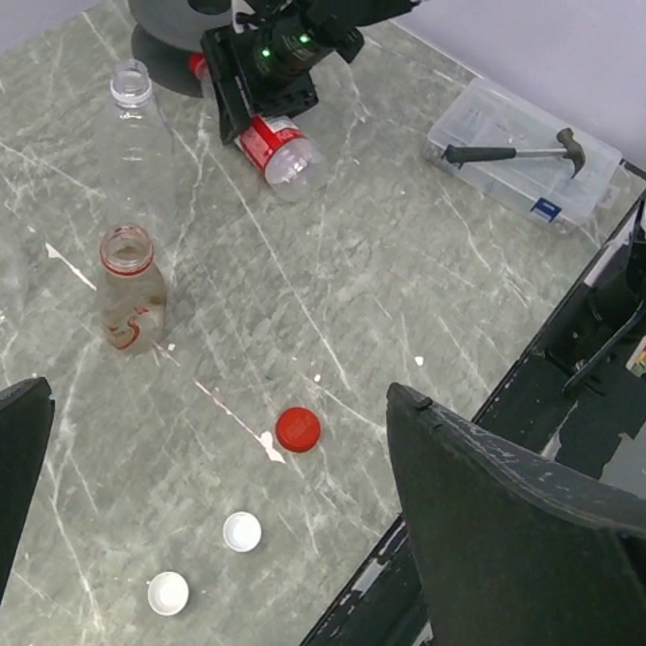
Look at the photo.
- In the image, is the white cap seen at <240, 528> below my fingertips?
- yep
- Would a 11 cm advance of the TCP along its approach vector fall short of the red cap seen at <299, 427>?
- yep
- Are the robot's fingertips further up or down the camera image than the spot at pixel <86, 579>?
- up
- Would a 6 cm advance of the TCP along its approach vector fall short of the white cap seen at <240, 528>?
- yep
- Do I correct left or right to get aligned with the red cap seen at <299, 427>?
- right
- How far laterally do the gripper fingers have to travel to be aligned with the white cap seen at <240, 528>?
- 0.5 cm to the right
